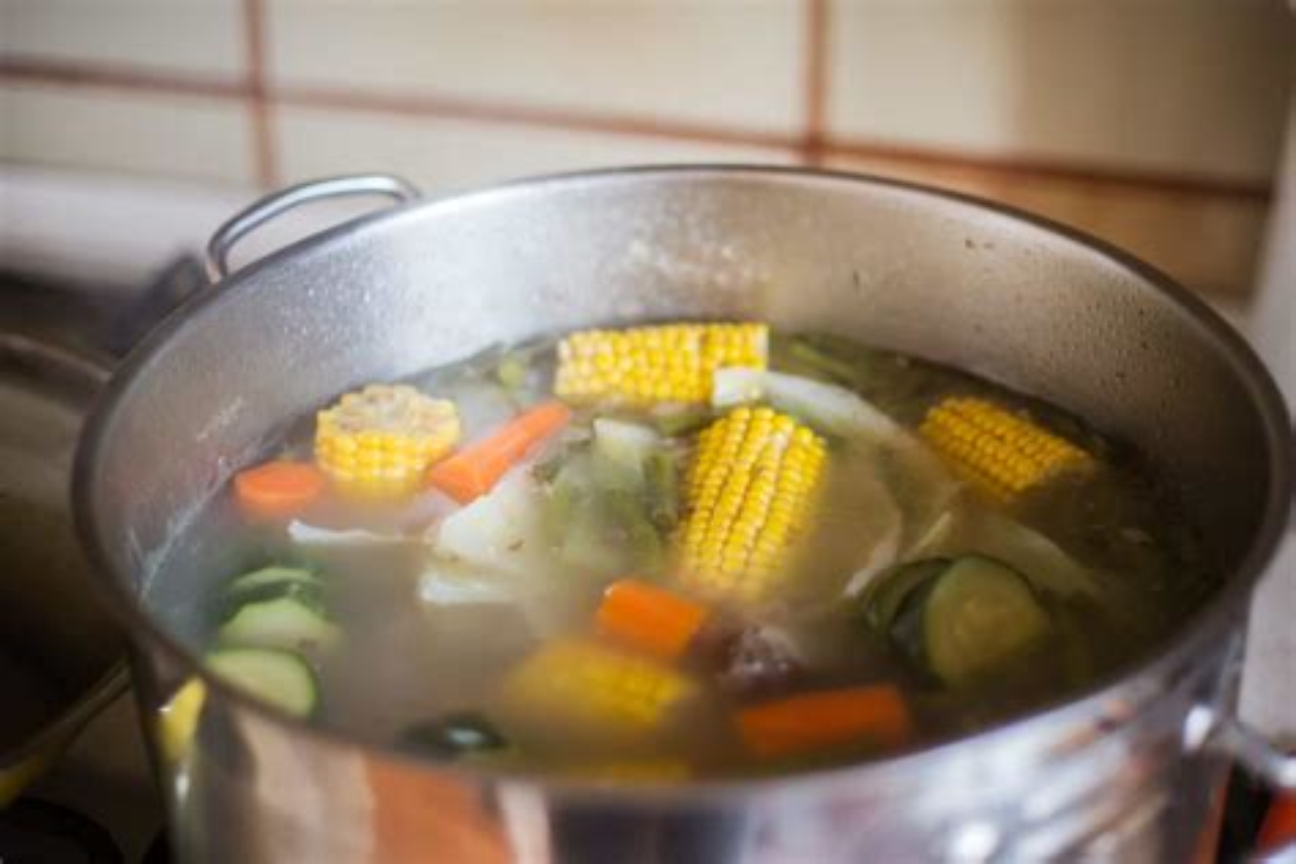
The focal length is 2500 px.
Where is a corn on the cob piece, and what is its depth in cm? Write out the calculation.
Position in the image: (654, 362)
Edges: (556, 378), (766, 345)
Size in pixels = √((766 - 556)² + (378 - 345)²) = 213 px
True size ≈ 6.3 cm
Distance = focal length · true size / size in pixels = 2500 · 6.3 / 213 = 73.9 cm
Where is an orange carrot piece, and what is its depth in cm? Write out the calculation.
Position in the image: (827, 720)
Edges: (739, 731), (906, 712)
Size in pixels = √((906 - 739)² + (731 - 712)²) = 168 px
True size ≈ 4.0 cm
Distance = focal length · true size / size in pixels = 2500 · 4.0 / 168 = 59.5 cm
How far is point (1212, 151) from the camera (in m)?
0.74
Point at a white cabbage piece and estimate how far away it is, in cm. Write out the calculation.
Position in the image: (805, 400)
Edges: (714, 378), (906, 433)
Size in pixels = √((906 - 714)² + (433 - 378)²) = 200 px
True size ≈ 5.8 cm
Distance = focal length · true size / size in pixels = 2500 · 5.8 / 200 = 72.5 cm
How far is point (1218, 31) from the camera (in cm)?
72.1
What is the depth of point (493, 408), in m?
0.74
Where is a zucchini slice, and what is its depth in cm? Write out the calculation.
Position in the image: (980, 619)
Edges: (928, 663), (1026, 581)
Size in pixels = √((1026 - 928)² + (663 - 581)²) = 128 px
True size ≈ 3.2 cm
Distance = focal length · true size / size in pixels = 2500 · 3.2 / 128 = 62.5 cm
